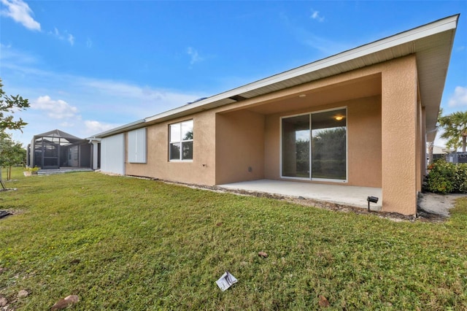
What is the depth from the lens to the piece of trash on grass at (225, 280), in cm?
165.7
